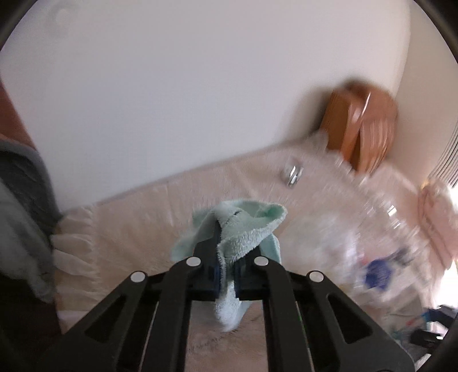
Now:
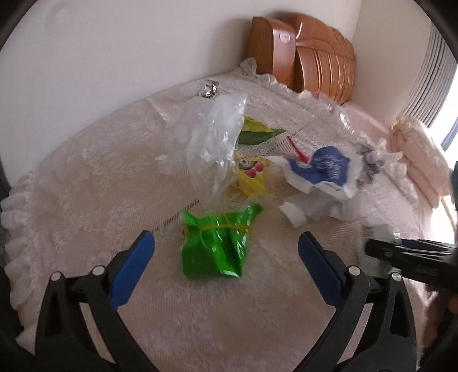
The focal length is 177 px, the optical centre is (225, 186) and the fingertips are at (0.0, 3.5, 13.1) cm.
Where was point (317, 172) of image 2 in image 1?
[369, 278]
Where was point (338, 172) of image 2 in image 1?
[384, 281]
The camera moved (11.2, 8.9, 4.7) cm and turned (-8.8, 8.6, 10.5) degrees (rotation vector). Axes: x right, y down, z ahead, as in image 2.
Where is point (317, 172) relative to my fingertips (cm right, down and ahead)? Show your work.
Same point in image 1: (369, 278)
Lens distortion: too large to triangulate
Estimated depth ≈ 17.6 cm
Right of the camera ≈ 10.1 cm
Down from the camera ≈ -1.5 cm
Offset = (right, down, depth) - fingertips = (10.1, -1.5, 17.6) - (0.0, 3.5, 13.1) = (10.1, -5.0, 4.5) cm
If I closed now, would that point be between the fingertips? no
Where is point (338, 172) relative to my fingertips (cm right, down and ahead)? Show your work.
Same point in image 1: (384, 281)
Lens distortion: too large to triangulate
Estimated depth ≈ 15.8 cm
Right of the camera ≈ 11.9 cm
Down from the camera ≈ -1.4 cm
Offset = (right, down, depth) - fingertips = (11.9, -1.4, 15.8) - (0.0, 3.5, 13.1) = (11.9, -4.9, 2.7) cm
If I closed now, would that point be between the fingertips? no
